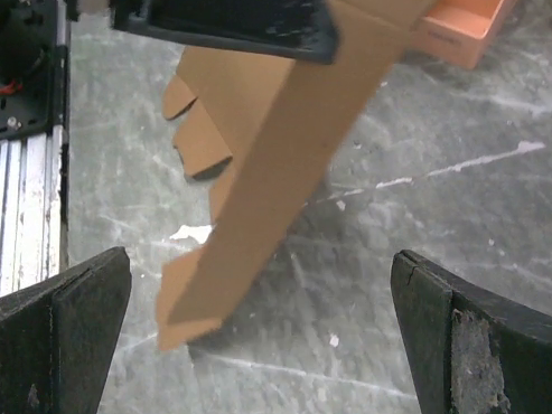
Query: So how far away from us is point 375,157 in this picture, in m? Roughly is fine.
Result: I'd say 0.39 m.
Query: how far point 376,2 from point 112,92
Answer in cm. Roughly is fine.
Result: Somewhere around 37 cm.
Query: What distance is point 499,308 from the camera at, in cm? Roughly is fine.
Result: 9 cm from the camera.
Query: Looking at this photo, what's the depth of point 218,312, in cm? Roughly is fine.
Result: The depth is 29 cm.
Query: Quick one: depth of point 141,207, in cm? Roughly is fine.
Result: 41 cm from the camera.
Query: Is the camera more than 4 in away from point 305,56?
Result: Yes
